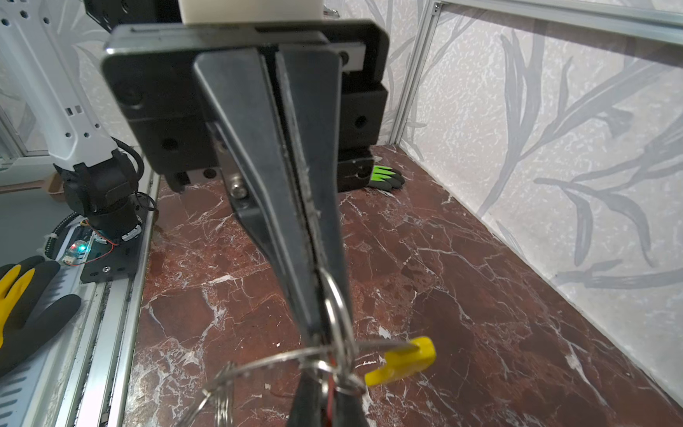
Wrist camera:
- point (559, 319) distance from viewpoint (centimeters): 48.5
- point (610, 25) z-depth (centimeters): 43.2
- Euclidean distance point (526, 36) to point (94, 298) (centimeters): 88.6
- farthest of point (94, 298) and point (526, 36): point (526, 36)
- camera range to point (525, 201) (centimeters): 60.6
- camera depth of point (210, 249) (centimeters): 45.7
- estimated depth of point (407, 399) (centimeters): 34.3
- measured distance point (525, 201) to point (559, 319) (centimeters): 23.2
